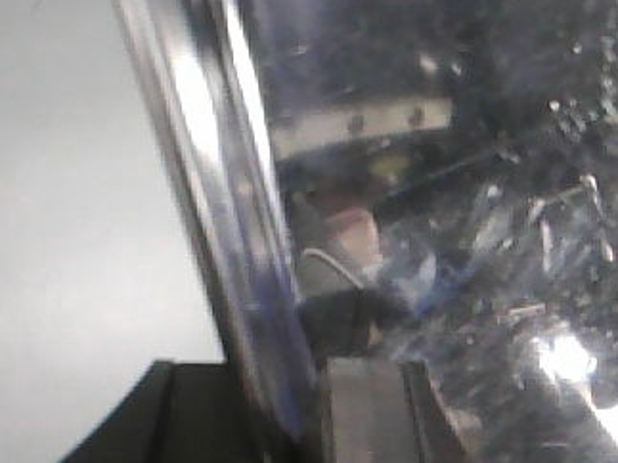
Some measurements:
<question>Which is farther away in this picture, the silver tray at (540, 154) or the surface at (90, 261)?</question>
<answer>surface at (90, 261)</answer>
<question>Of the surface at (83, 215) and the surface at (418, 35), which is a longer way from the camera?</question>
<answer>surface at (83, 215)</answer>
<question>Estimate depth: the surface at (483, 389). Measure in cm.</question>
<answer>17.0</answer>
<question>Quick sanity check: the surface at (498, 8) more than 8 centimeters out from the camera?</question>
<answer>Yes</answer>
<question>Camera-to-surface at (548, 6) range? Measure in cm.</question>
<answer>16.0</answer>
<question>How far from the silver tray at (540, 154) is the surface at (418, 35)? Measure in cm.</question>
<answer>3.1</answer>
<question>Looking at this photo, what's the depth of the surface at (293, 318)? Measure in cm.</question>
<answer>14.1</answer>
